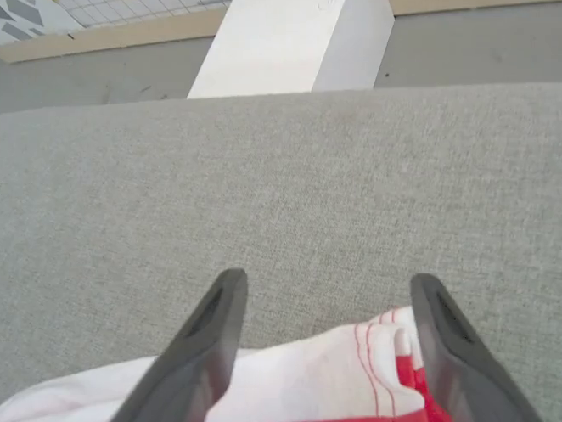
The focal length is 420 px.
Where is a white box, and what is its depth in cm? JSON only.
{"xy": [300, 42], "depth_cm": 56.9}
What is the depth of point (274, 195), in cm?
21.1
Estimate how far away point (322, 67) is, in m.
0.542
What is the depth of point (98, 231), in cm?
25.5
